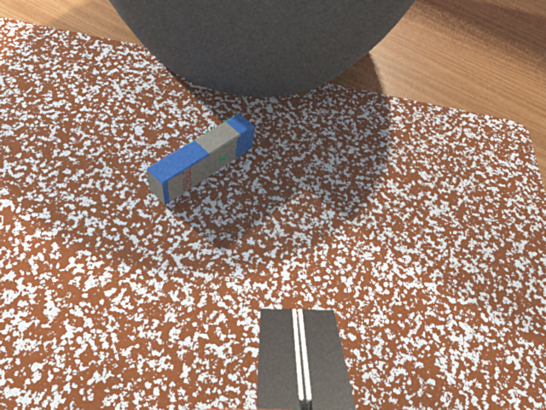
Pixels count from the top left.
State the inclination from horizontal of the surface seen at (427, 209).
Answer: 0°
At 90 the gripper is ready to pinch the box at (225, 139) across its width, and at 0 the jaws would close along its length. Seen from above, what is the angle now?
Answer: 46°
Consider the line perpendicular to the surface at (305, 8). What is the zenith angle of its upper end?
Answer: 86°
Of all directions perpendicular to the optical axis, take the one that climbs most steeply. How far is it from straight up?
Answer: 55°
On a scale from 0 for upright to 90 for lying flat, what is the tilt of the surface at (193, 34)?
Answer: 15°
